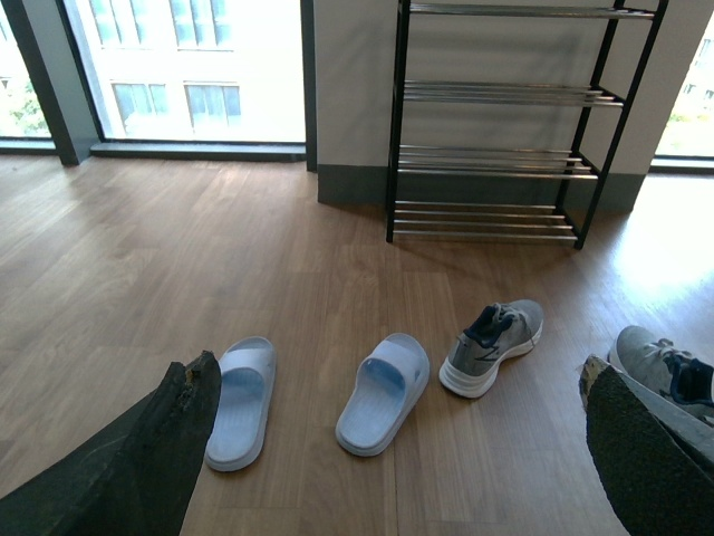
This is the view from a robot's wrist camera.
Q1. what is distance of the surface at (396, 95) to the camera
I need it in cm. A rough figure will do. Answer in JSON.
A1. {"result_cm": 96}

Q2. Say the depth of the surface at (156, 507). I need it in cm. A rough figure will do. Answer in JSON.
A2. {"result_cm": 8}

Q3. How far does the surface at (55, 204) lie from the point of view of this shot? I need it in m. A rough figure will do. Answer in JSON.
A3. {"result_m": 1.32}

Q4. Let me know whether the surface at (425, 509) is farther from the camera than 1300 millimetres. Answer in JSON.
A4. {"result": false}

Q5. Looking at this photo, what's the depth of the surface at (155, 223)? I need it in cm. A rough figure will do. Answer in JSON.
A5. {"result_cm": 123}

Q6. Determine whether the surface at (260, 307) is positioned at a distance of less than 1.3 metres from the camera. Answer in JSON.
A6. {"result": true}

